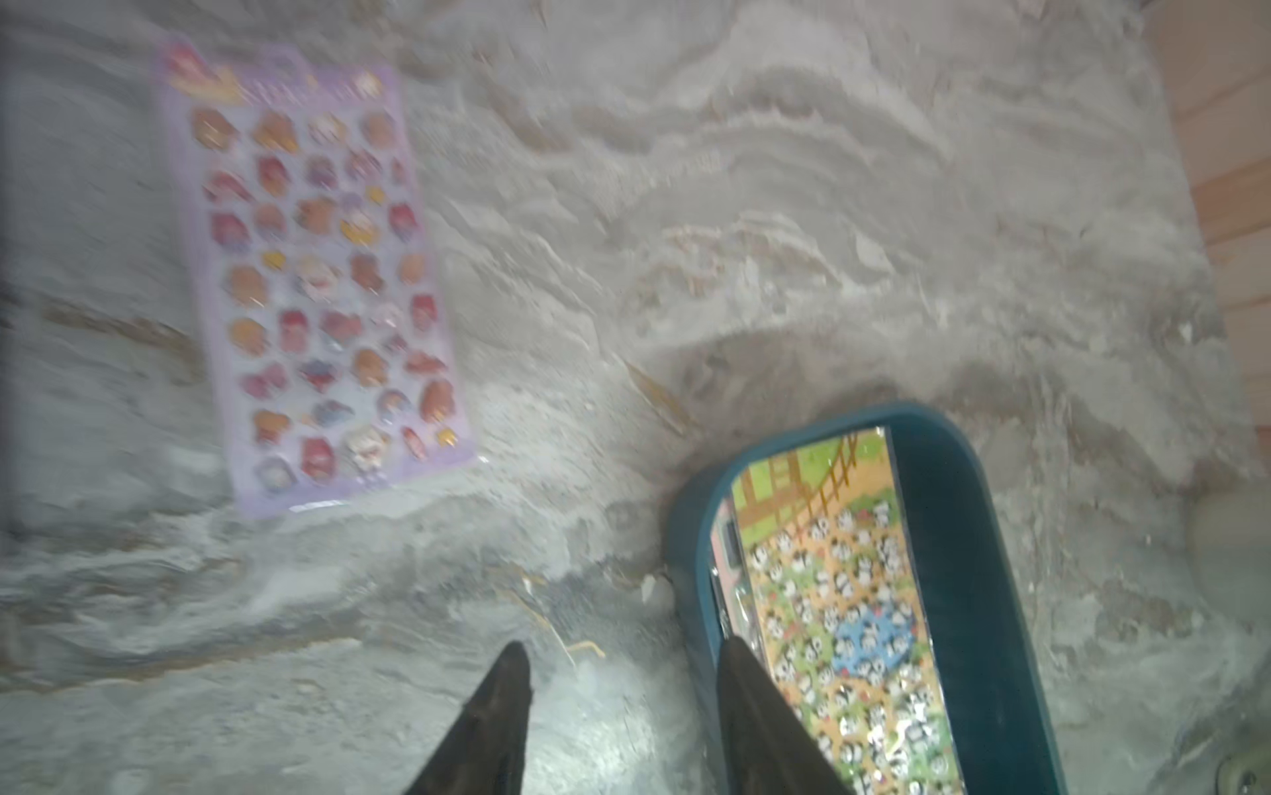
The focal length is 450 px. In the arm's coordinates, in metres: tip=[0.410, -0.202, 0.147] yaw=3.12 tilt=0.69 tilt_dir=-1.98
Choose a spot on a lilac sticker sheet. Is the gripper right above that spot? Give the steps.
Lilac sticker sheet: at (316, 275)
Going straight down, the gripper lands at: (545, 560)
Offset right in the image ≈ -0.107 m
Offset up in the image ≈ 0.123 m
Image right, in the arm's axes = (cos(yaw), sin(yaw)) = (cos(3.12), sin(3.12)) = (-1.000, 0.022)
Image up, in the arm's axes = (-sin(yaw), cos(yaw)) = (-0.022, -1.000)
Move = offset right × image right + offset up × image up = -0.107 × (-1.000, 0.022) + 0.123 × (-0.022, -1.000) = (0.104, -0.125) m
Target = tip + move = (0.410, -0.202) + (0.104, -0.125) = (0.514, -0.327) m
Length of the move = √(0.104² + (-0.125)²) = 0.163 m
Lined up (within 0.02 m)? 0.163 ≥ 0.02, so no
